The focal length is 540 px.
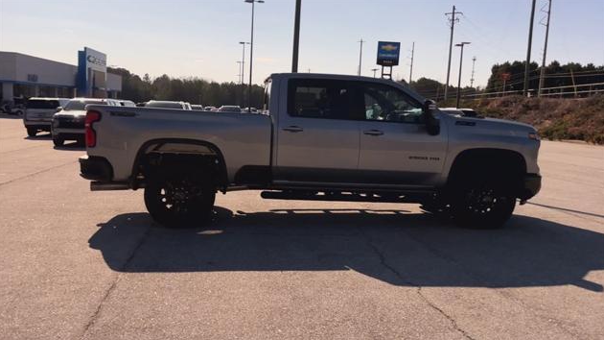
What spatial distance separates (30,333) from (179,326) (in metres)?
1.09

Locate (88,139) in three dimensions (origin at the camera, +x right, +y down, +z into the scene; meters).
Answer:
(-2.76, -0.39, 6.97)

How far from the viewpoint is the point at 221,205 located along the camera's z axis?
938 cm

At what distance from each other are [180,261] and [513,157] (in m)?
5.02

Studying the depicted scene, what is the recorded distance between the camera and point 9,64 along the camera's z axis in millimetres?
53752

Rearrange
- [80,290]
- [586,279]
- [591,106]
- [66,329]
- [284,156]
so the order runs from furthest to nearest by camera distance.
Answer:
[591,106]
[284,156]
[586,279]
[80,290]
[66,329]

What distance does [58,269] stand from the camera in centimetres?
550

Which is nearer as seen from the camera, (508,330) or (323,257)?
(508,330)

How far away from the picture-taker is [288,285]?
5268 millimetres

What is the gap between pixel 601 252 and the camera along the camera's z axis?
7112mm

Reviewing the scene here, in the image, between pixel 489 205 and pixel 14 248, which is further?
pixel 489 205

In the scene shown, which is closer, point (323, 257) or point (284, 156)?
point (323, 257)

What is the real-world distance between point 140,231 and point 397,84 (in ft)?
13.4

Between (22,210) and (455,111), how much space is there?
7.96 meters

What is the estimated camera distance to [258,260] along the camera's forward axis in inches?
239

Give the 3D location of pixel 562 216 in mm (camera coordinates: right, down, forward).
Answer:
(4644, 829, 9595)

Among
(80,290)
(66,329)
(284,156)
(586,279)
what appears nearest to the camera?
(66,329)

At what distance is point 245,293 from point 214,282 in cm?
43

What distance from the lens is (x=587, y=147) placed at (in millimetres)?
35495

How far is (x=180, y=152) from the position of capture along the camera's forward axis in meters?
7.20

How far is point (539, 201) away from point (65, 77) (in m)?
66.8

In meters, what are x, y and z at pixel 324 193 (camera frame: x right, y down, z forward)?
(0.32, 0.34, 7.74)

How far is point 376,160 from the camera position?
7.56m
